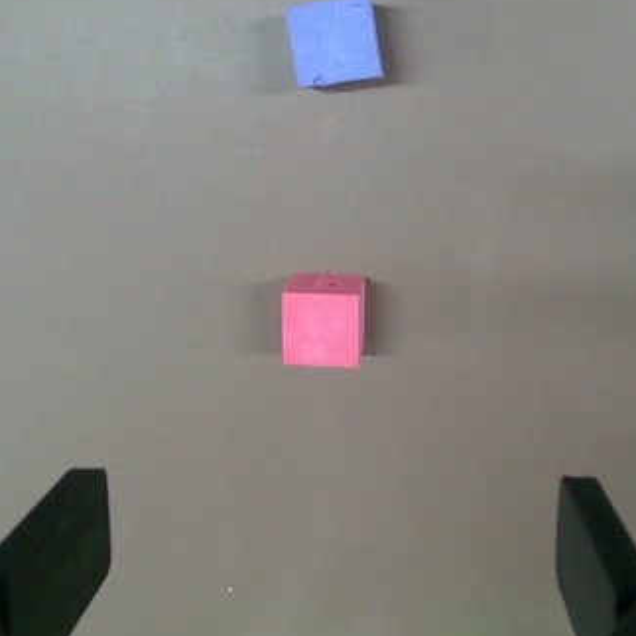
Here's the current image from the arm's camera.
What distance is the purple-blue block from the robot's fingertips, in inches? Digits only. 17.2
